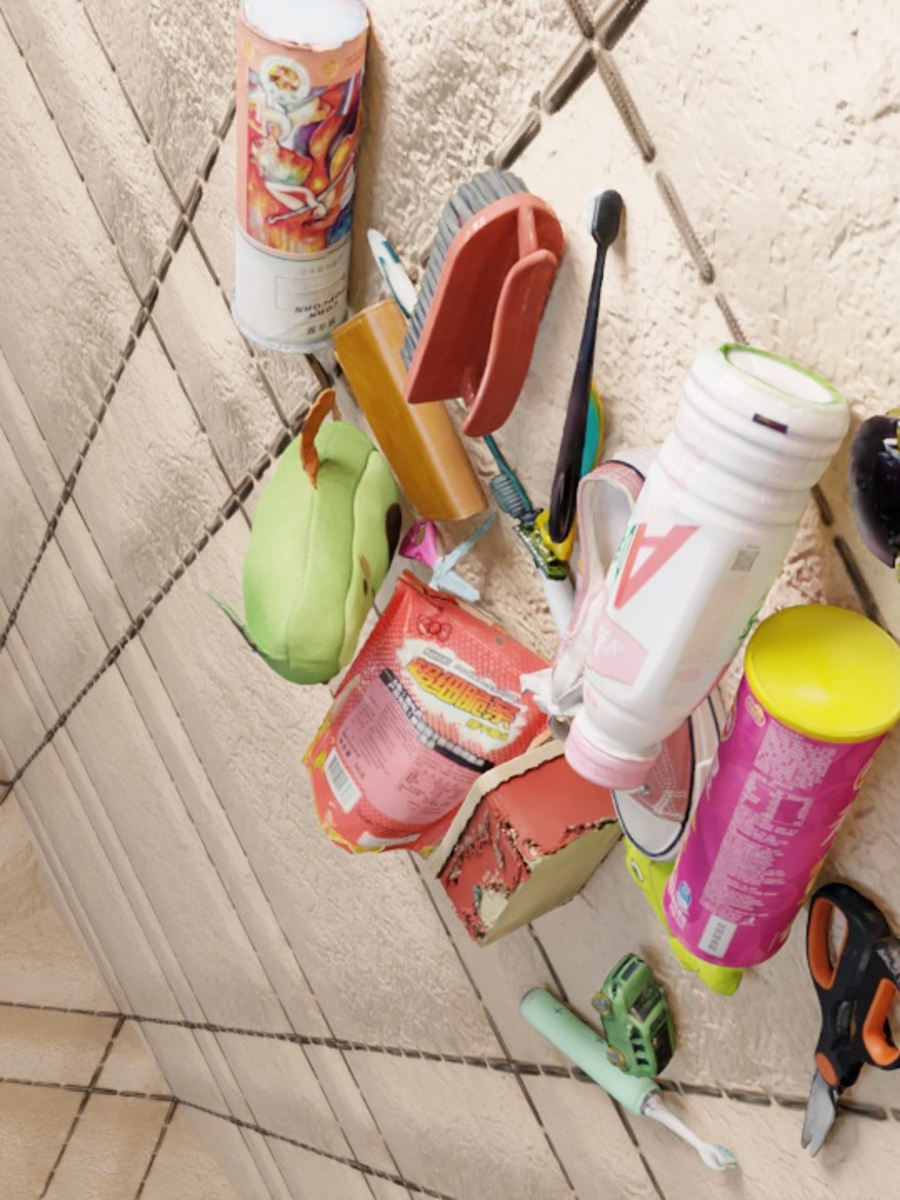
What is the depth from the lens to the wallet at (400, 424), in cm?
91.1
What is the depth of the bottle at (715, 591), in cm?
64.6
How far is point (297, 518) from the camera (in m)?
0.906
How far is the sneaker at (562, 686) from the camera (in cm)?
77.9
